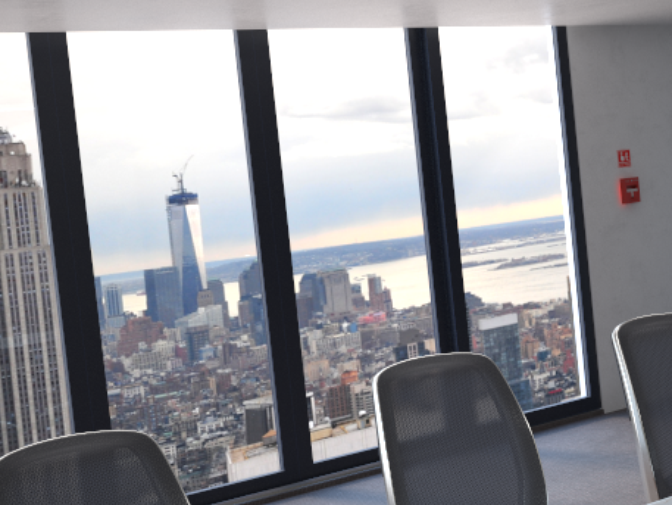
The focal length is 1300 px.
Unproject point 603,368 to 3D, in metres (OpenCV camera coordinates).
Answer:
(1.77, 0.77, 8.51)

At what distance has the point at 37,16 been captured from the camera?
589 centimetres

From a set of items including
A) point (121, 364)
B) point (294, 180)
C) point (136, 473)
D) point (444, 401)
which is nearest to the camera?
point (136, 473)

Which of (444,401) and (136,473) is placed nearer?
(136,473)

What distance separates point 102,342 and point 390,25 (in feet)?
7.75

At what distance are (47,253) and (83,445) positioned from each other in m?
3.72

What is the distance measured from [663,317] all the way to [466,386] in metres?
0.81

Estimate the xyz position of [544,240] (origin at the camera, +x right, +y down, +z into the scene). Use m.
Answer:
(1.34, -0.08, 8.30)

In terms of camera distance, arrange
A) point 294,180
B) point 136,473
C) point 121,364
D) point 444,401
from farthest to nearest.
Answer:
1. point 294,180
2. point 121,364
3. point 444,401
4. point 136,473

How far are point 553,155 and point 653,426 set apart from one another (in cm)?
470

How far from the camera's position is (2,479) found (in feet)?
9.48

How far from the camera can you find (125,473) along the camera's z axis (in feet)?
9.88

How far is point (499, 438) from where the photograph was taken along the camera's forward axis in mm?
3617

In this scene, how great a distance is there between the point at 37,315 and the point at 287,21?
6.37 feet

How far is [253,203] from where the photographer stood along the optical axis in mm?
7243

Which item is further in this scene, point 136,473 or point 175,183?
point 175,183

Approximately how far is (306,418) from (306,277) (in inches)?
31.3

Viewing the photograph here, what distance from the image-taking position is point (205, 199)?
709cm

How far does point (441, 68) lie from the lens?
25.8 ft

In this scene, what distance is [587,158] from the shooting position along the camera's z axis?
27.8 ft

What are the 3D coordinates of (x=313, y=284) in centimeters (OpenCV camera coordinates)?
(-12, 18, 744)

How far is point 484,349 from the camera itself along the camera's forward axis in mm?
8019
